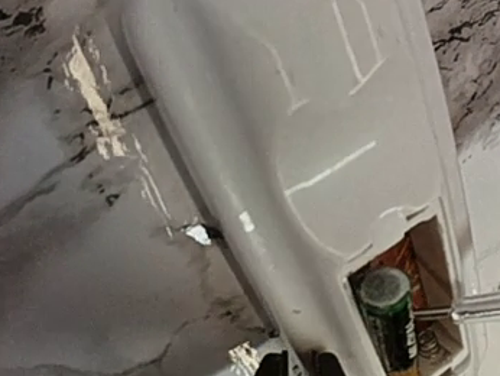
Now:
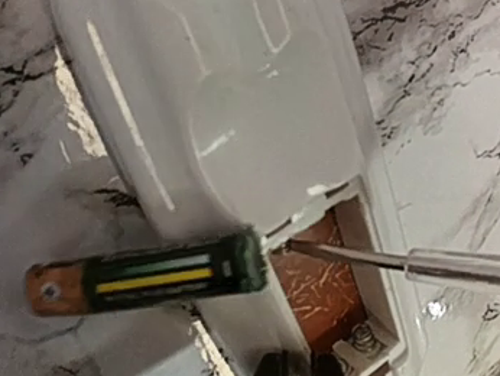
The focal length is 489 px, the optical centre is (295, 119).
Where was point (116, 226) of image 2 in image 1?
[202, 259]
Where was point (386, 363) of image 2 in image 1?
[449, 369]
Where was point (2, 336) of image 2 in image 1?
[85, 373]
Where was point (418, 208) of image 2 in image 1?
[475, 220]
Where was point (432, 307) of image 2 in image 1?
hidden
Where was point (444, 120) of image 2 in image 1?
out of view
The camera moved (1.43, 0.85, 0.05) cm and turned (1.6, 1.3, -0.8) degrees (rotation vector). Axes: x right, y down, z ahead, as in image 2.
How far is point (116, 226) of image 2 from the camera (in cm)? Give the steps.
Match in image 1: (202, 259)
Lens distortion: too large to triangulate
Estimated depth ≈ 8.9 cm
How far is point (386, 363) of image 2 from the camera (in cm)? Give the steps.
Match in image 1: (449, 369)
Lens distortion: too large to triangulate
Estimated depth ≈ 10.7 cm
